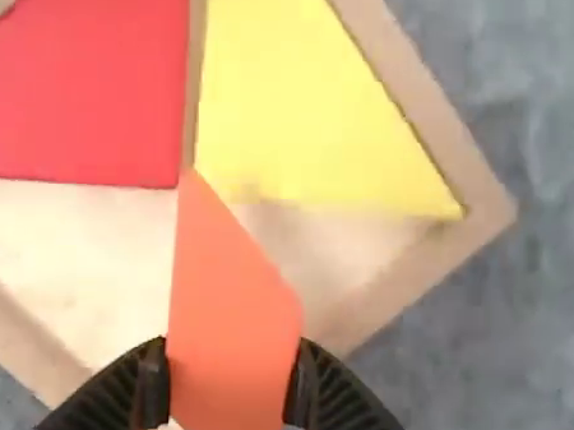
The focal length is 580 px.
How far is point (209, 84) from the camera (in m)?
0.131
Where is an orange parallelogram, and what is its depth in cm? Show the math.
Pixel: (228, 355)
Edge pixels: (169, 331), (299, 342)
Size in pixels = sqrt((299 - 169)^2 + (342 - 331)^2) = 130 px
Actual size ≈ 2.7 cm
Depth = focal length * actual size / size in pixels = 580 * 2.7 / 130 = 12.0 cm
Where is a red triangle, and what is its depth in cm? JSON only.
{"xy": [47, 98], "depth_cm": 12.7}
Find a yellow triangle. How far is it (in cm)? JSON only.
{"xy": [304, 111], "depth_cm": 13.6}
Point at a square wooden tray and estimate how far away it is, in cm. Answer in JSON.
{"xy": [466, 234], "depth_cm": 15.1}
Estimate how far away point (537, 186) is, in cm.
16.2
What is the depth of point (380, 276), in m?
0.154
